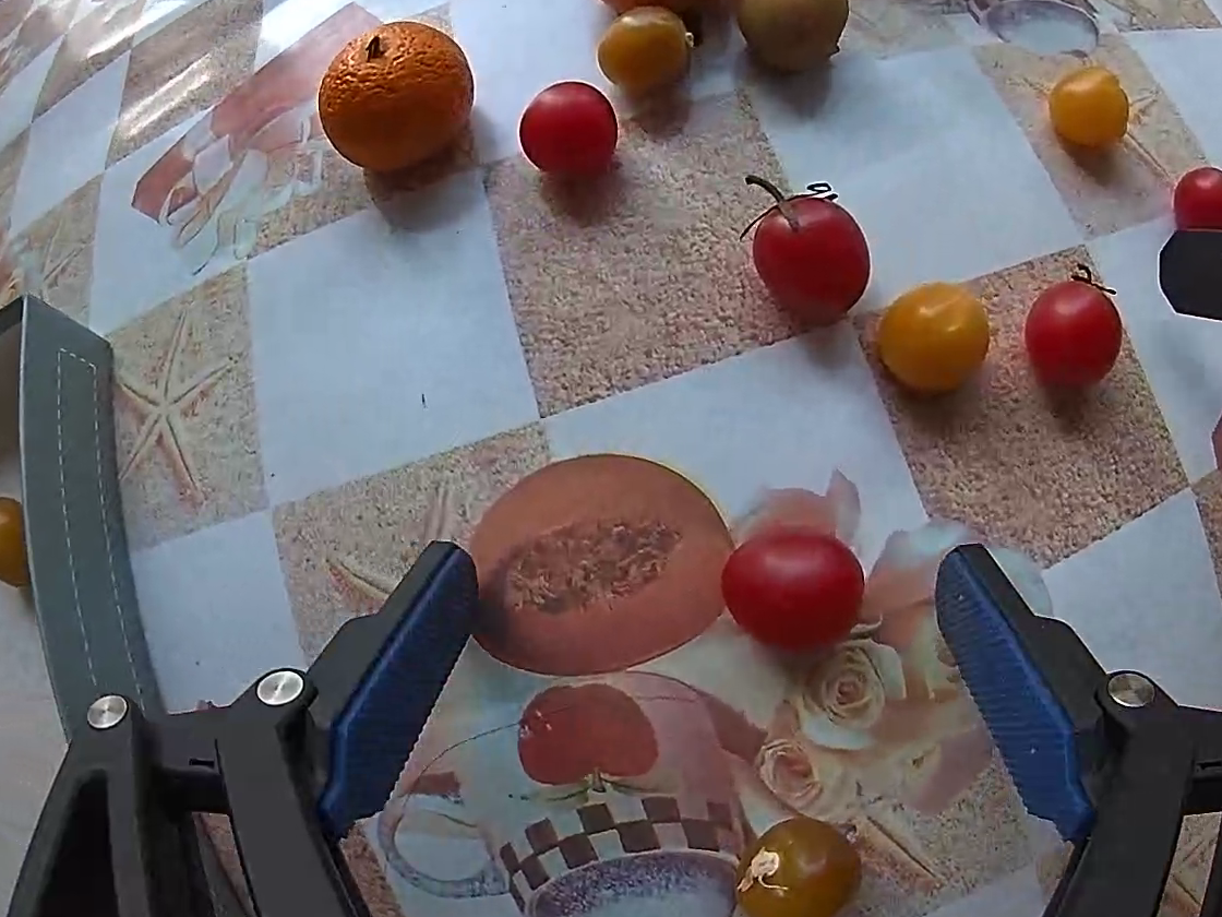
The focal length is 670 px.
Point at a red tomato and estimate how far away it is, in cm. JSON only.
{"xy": [567, 131], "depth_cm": 13.1}
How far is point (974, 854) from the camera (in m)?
0.104
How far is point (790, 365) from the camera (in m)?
0.134
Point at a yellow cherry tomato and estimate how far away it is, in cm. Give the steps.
Pixel: (931, 343)
Edges: (896, 299), (972, 375)
Apparent size = sqrt((972 - 896)**2 + (375 - 299)**2) = 107 px
Real size ~ 2.0 cm
Depth = focal length * real size / apparent size = 670 * 2.0 / 107 = 12.5 cm
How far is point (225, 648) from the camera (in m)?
0.113
